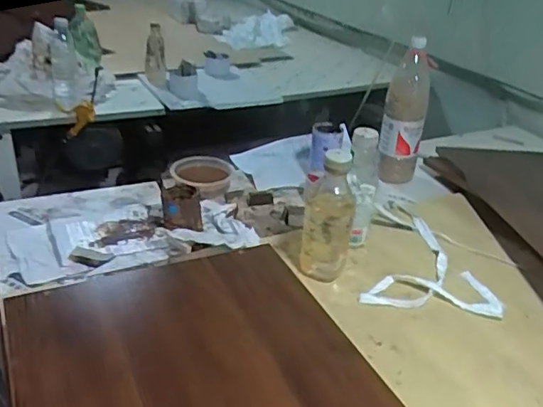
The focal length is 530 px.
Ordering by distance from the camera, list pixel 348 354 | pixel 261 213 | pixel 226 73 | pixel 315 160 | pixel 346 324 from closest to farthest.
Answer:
pixel 348 354 → pixel 346 324 → pixel 261 213 → pixel 315 160 → pixel 226 73

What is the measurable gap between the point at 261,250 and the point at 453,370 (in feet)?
0.982

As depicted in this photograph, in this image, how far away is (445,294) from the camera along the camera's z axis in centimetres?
83.1

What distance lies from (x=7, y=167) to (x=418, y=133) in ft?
3.179

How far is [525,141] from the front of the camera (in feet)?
4.658

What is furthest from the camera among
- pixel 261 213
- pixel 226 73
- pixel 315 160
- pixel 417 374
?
pixel 226 73

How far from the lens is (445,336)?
75.2cm

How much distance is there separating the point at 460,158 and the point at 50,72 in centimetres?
103.6

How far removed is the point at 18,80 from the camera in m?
1.368

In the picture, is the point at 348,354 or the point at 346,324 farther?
the point at 346,324

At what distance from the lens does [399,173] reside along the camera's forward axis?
1.221 m

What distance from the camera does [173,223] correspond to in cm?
90.0

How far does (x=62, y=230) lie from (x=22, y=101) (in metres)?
0.571

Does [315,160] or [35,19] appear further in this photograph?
[35,19]

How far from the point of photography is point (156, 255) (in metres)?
0.857

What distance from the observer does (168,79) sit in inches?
61.28

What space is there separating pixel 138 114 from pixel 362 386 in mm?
988

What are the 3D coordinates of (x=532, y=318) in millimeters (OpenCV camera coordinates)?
(406, 178, 828)

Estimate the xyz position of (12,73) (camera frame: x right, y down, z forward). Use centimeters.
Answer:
(-66.4, -33.2, 136.6)

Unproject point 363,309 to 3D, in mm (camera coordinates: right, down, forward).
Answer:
(137, 158, 792)

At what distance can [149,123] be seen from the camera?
1.412 m

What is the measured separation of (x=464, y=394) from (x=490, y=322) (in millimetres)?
172

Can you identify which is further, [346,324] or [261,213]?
[261,213]
